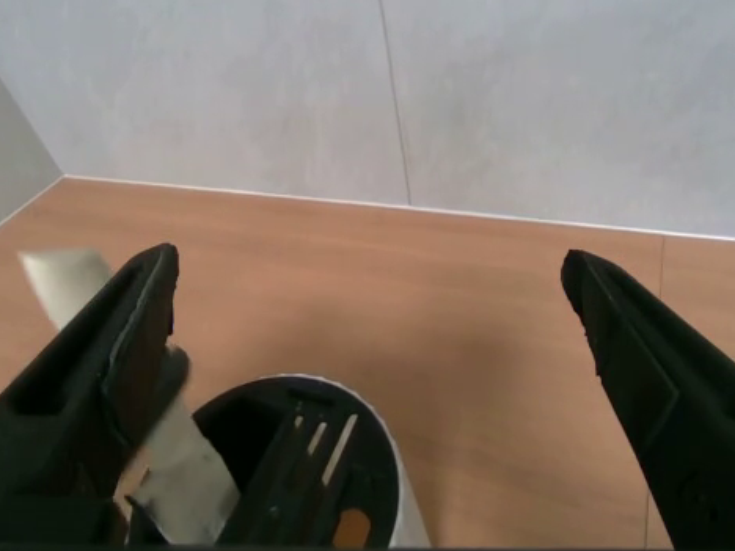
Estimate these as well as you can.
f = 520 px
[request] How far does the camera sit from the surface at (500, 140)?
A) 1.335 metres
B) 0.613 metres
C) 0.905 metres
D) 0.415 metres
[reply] B)
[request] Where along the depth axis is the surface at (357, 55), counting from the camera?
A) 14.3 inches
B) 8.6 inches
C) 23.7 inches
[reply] C)
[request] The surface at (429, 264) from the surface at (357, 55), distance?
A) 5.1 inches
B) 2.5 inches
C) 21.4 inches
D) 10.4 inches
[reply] D)
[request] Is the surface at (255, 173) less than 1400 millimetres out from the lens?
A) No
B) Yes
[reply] B)
